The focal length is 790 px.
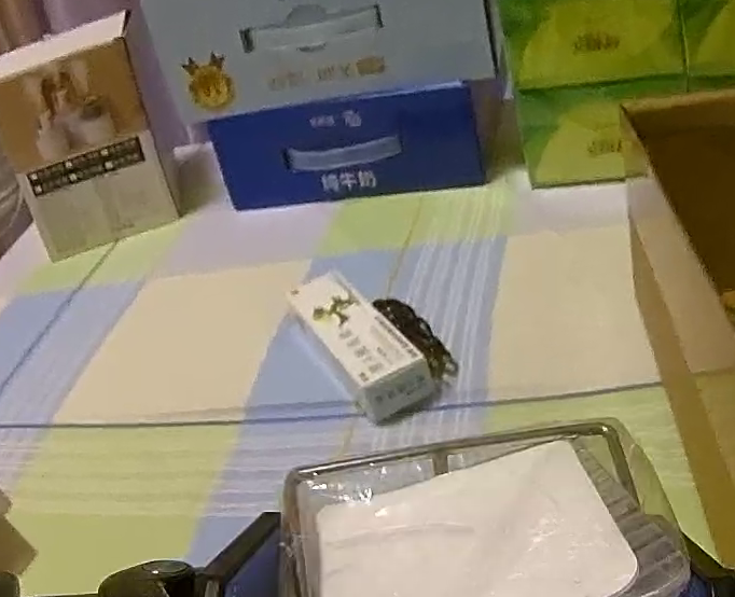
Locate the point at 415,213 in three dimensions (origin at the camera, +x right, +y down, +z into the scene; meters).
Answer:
(0.037, -0.067, 0.635)

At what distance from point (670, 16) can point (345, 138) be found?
0.274 meters

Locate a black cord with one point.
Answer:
(423, 336)

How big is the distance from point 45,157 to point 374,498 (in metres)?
0.628

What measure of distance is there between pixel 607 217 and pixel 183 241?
1.169 feet

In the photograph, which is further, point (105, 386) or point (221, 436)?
point (105, 386)

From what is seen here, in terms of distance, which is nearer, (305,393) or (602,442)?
(602,442)

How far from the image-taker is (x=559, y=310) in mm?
485

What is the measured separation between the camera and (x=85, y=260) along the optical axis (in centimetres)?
70.8

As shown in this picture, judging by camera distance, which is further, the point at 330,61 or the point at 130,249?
the point at 130,249

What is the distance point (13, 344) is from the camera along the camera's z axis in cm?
61.3

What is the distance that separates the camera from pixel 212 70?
639mm

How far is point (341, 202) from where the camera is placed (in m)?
0.683

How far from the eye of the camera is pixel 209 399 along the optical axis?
1.629 ft

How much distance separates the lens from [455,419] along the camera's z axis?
430 mm

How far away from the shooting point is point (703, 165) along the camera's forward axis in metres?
0.413

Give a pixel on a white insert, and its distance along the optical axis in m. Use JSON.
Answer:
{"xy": [476, 563], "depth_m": 0.119}

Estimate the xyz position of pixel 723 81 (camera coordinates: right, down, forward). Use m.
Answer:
(0.256, -0.162, 0.535)

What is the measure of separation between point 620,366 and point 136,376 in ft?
1.036
